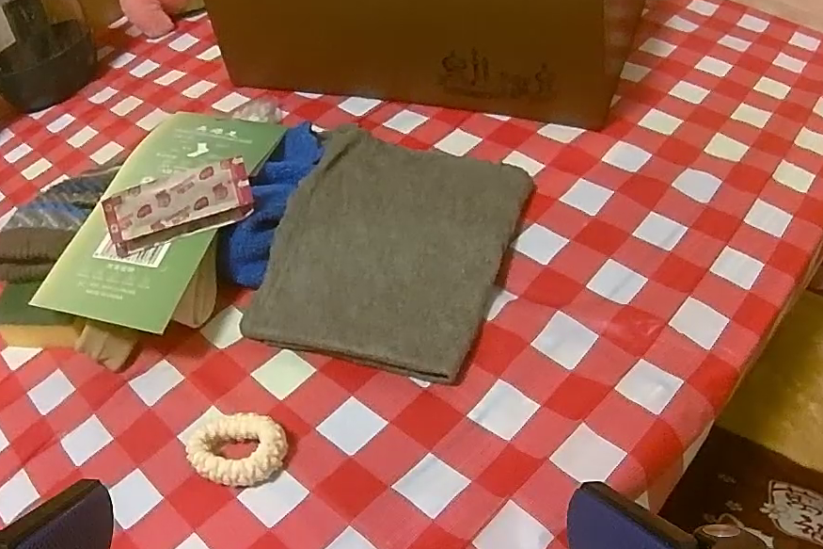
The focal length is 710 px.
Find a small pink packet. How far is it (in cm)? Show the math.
Pixel: (178, 210)
Edges: (107, 228), (249, 183)
Apparent span = √((249 − 107)² + (228 − 183)²) = 149 px
Real span ≈ 9.0 cm
Depth = focal length × real span / apparent span = 710 × 9.0 / 149 = 42.9 cm
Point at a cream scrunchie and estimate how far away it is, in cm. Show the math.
Pixel: (236, 445)
Edges: (186, 455), (290, 446)
Apparent span = √((290 − 186)² + (455 − 446)²) = 104 px
Real span ≈ 5.3 cm
Depth = focal length × real span / apparent span = 710 × 5.3 / 104 = 36.2 cm
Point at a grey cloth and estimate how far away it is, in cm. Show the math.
Pixel: (389, 257)
Edges: (280, 220), (497, 289)
Apparent span = √((497 − 280)² + (289 − 220)²) = 228 px
Real span ≈ 13.9 cm
Depth = focal length × real span / apparent span = 710 × 13.9 / 228 = 43.3 cm
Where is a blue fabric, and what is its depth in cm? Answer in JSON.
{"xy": [278, 193], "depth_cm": 44.5}
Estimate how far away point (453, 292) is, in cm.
39.1
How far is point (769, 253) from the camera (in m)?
0.37
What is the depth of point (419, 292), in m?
0.40
